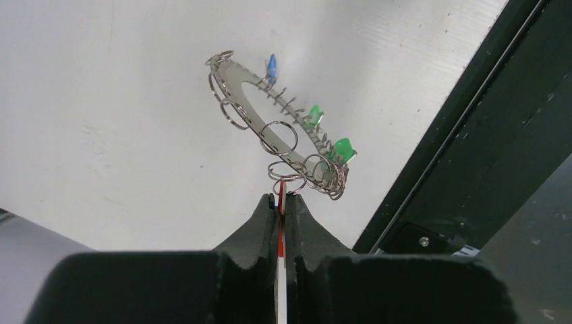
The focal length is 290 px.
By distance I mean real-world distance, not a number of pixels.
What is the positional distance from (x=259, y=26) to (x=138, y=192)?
349mm

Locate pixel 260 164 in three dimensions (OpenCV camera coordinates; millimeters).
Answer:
(-44, -1, 439)

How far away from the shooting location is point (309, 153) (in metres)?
0.413

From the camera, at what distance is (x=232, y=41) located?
1.226 feet

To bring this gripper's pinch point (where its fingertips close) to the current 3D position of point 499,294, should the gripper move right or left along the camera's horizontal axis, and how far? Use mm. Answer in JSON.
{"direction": "right", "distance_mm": 24}

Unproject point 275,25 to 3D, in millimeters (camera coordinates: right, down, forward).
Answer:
(-18, -169, 356)

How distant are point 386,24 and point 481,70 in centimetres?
12.2

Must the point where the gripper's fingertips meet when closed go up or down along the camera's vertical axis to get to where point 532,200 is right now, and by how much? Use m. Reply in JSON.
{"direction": "down", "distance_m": 0.028}

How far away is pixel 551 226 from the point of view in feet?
1.291

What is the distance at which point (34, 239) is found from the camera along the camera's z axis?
61.6cm

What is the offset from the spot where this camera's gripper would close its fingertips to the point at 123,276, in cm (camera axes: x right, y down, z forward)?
(-1.6, -0.7, -11.8)

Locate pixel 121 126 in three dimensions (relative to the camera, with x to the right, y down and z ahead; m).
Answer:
(-0.266, -0.060, 0.459)

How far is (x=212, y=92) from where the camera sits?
1.330 feet

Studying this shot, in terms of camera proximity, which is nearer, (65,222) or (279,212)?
(279,212)

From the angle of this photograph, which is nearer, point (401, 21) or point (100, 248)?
point (401, 21)

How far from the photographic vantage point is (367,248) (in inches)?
18.59

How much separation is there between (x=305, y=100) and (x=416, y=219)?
23.7 centimetres

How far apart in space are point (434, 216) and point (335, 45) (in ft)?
0.902

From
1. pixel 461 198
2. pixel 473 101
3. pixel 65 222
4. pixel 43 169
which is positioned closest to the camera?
pixel 473 101

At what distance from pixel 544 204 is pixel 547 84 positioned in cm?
16.1

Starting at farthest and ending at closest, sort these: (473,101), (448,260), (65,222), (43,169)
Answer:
(65,222), (43,169), (473,101), (448,260)

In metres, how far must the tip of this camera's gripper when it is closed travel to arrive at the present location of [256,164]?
0.296

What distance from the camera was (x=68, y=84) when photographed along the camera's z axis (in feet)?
1.463

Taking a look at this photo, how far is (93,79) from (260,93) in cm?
26.0

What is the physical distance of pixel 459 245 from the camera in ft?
1.412

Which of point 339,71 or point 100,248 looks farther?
point 100,248

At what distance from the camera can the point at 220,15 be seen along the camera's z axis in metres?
0.363
